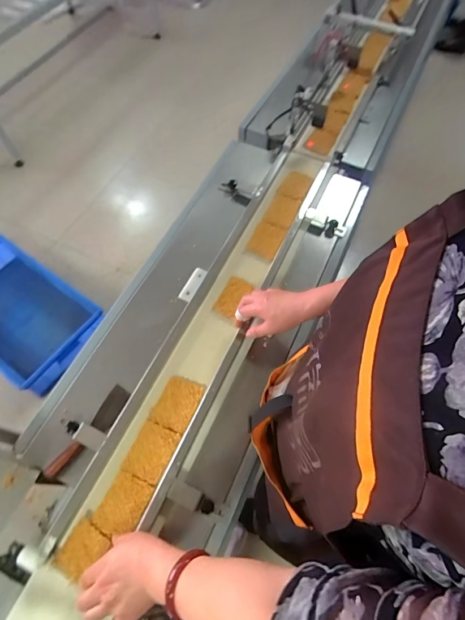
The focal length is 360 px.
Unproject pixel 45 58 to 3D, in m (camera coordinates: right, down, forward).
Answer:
(-1.123, -1.511, 2.149)

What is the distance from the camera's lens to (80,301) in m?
1.490

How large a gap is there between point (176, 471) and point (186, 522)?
90mm

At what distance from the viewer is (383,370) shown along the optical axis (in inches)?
9.62

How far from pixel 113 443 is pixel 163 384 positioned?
0.128 meters

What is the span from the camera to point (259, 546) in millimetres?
1089

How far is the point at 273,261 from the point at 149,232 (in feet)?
4.238

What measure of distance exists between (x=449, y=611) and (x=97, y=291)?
150.9 centimetres

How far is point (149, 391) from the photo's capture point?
2.157 ft

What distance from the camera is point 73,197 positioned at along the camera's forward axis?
206.6 cm

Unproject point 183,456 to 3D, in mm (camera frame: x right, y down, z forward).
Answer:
(-84, 248, 605)

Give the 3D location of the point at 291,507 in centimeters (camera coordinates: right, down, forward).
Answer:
(7.6, 25.3, 45.9)

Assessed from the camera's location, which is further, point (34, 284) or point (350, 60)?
point (34, 284)

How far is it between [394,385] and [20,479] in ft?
2.097

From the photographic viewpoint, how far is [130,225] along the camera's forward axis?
74.02 inches

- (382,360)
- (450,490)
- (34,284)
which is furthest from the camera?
(34,284)

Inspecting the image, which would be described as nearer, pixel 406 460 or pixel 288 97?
pixel 406 460

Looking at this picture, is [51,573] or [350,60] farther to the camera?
[350,60]

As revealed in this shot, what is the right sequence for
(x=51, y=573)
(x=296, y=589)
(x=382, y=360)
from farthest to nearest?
(x=51, y=573), (x=296, y=589), (x=382, y=360)

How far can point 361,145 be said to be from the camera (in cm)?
98.5

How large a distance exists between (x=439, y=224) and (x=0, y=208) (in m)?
2.188

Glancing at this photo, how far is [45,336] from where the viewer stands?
5.134ft

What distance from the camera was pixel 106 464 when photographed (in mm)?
600
